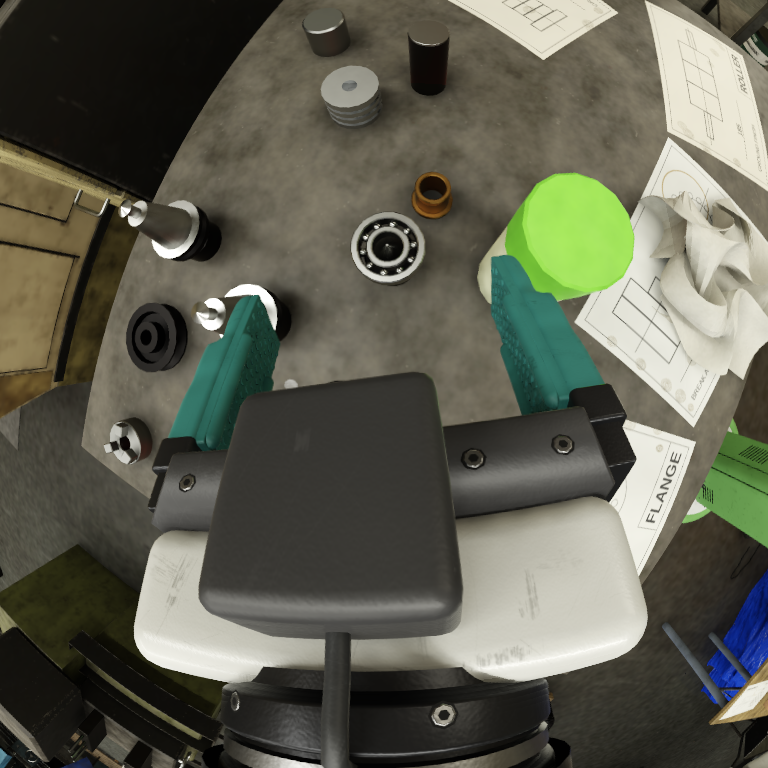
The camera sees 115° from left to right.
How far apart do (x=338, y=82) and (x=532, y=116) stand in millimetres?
215

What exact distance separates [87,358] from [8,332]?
0.481 metres

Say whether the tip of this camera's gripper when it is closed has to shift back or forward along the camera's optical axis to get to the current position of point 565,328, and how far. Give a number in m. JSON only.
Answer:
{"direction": "back", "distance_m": 0.051}

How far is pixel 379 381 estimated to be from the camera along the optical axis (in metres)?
0.056

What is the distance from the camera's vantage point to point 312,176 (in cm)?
36.6

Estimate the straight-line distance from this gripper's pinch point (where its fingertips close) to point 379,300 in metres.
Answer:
0.225

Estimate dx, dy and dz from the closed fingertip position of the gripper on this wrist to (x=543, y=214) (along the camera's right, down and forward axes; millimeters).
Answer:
(89, -58, 28)

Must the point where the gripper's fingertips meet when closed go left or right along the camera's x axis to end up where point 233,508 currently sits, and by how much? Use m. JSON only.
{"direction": "left", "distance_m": 0.017}

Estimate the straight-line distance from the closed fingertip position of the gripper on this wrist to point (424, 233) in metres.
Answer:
0.242

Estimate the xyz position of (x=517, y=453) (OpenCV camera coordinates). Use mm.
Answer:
(25, 13, 68)

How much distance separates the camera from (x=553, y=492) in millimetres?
61

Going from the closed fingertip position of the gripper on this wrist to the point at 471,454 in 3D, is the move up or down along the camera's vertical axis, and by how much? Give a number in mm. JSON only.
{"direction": "down", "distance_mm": 47}

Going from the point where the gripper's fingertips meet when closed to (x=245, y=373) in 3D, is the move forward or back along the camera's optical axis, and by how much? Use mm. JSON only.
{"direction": "back", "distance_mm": 25}

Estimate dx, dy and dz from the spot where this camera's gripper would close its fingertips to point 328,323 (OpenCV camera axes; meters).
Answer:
(-0.053, -0.027, 0.226)

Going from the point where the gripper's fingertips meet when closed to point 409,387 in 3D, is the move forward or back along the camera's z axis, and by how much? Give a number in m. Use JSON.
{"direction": "back", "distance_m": 0.100}

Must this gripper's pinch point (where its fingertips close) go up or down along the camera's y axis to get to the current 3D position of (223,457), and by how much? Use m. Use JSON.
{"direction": "down", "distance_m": 0.050}

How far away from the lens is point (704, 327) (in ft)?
0.972

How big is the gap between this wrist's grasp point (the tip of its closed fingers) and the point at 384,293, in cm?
22.5

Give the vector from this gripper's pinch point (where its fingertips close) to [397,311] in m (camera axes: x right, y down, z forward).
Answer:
(0.016, -0.037, 0.219)

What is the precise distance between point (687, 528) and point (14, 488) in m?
4.106
